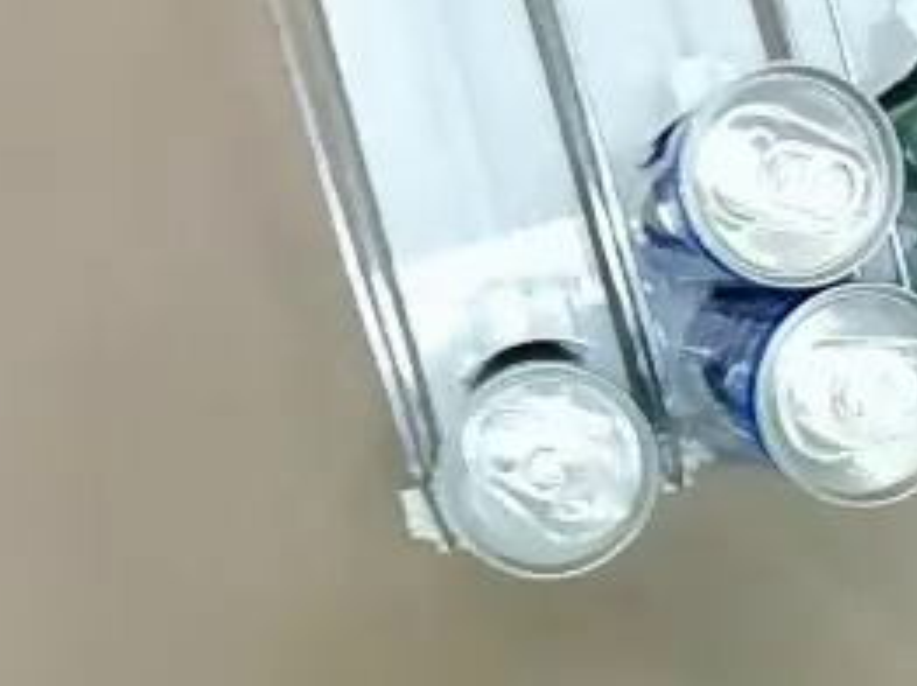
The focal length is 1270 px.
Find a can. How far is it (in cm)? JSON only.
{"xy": [841, 379], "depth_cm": 28.1}
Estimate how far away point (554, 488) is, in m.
0.300
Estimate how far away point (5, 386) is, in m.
0.425
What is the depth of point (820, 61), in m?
0.405
